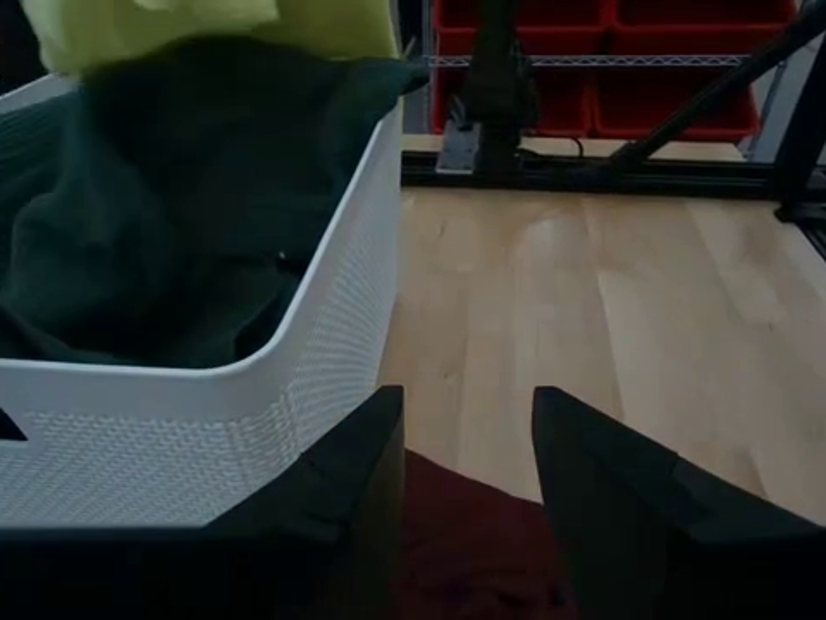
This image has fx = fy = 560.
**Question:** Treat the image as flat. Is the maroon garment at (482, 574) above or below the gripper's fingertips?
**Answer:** below

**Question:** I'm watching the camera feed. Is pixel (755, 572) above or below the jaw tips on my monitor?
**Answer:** below

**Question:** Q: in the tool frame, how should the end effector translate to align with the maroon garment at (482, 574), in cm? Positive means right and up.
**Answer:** (2.6, -20.1)

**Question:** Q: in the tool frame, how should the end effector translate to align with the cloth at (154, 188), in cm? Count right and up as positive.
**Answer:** (-17.2, 1.3)

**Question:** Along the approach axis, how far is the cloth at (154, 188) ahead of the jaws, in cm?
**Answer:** 24.4

